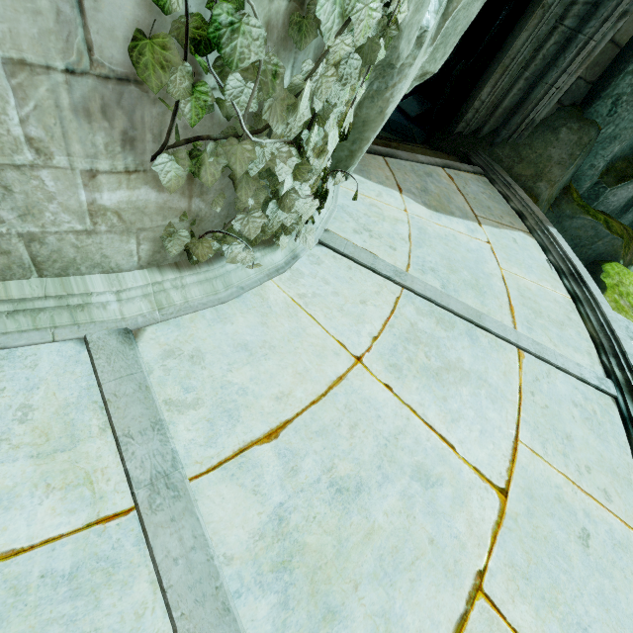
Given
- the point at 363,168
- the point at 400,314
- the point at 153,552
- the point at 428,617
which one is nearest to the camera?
the point at 153,552

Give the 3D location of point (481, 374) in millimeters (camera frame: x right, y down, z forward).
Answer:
(1537, 540, 2953)

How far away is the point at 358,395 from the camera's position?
2.34 meters

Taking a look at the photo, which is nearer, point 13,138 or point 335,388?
point 13,138

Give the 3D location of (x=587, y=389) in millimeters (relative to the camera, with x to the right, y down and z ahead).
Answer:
(2949, 790, 3438)

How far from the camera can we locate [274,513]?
171 centimetres

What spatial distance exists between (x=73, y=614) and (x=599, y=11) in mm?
8785

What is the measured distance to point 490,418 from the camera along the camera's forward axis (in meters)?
2.67

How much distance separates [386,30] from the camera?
5.97 feet

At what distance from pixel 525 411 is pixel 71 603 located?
10.9 ft

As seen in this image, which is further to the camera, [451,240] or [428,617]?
[451,240]

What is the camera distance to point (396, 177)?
4809 millimetres

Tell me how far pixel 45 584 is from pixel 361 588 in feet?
4.69

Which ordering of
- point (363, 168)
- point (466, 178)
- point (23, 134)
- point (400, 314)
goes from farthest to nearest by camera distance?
point (466, 178) > point (363, 168) > point (400, 314) > point (23, 134)

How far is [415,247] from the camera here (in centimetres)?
384

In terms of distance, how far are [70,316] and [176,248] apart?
0.71 meters

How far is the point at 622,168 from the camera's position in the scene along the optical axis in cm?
667

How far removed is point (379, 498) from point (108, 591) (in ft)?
4.63

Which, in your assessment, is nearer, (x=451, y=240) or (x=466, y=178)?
(x=451, y=240)

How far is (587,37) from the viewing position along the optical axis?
205 inches

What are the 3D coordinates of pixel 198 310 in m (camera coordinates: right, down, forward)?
(-0.83, -0.05, 2.23)

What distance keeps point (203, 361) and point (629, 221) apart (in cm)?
1031

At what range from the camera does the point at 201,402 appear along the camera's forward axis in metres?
1.91
